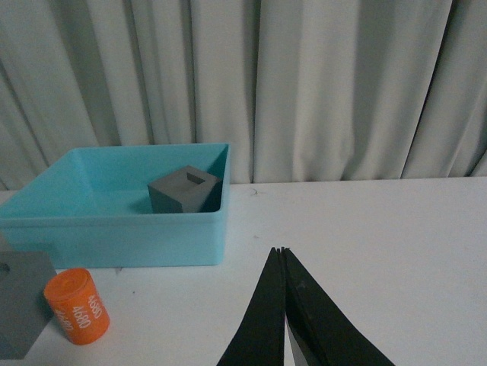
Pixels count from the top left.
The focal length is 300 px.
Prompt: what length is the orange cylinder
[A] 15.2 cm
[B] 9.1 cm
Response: B

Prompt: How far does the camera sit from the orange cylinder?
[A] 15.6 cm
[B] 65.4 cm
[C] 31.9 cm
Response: C

